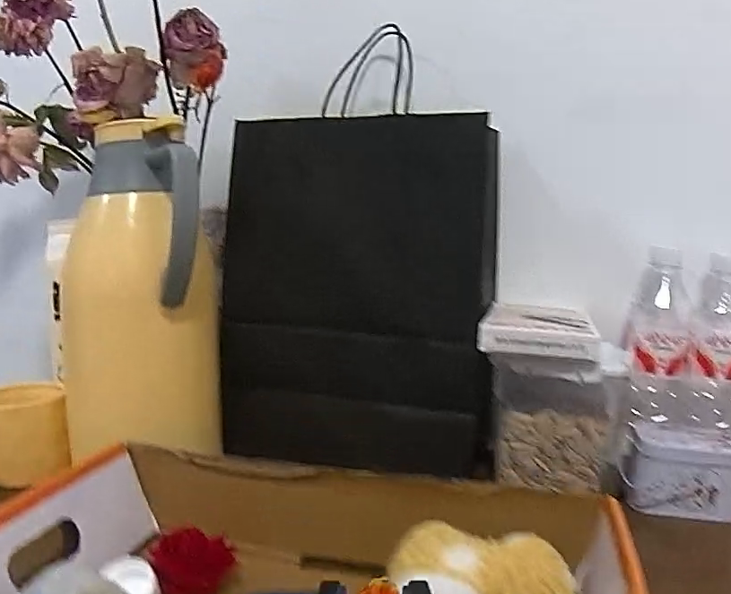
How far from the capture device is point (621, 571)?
0.937 feet

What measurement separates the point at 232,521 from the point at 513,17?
55.3cm

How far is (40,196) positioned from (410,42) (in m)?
0.524

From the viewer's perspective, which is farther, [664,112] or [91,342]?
[664,112]

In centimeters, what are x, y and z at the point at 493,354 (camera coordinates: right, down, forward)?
(10.3, 4.5, 53.0)

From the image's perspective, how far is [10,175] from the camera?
58.2cm

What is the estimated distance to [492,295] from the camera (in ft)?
2.026

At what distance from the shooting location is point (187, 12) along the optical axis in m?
0.552

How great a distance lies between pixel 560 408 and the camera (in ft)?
1.769

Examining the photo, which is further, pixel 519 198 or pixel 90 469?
pixel 519 198

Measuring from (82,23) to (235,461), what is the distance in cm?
67.8

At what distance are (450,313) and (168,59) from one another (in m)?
0.340

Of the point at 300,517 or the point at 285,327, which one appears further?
the point at 285,327

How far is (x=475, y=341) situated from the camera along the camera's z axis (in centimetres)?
56.3

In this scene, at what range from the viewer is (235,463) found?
41.9cm

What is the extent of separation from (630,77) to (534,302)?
257 mm

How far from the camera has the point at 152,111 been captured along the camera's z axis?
639 millimetres

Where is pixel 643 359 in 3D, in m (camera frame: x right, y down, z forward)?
(0.258, 0.050, 0.582)

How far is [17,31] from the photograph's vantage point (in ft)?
1.945

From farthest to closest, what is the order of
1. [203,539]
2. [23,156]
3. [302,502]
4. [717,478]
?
[23,156]
[717,478]
[302,502]
[203,539]

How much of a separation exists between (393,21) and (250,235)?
0.921ft

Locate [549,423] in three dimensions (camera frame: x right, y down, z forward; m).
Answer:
(0.154, 0.102, 0.537)

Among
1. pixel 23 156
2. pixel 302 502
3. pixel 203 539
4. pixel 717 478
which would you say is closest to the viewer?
pixel 203 539
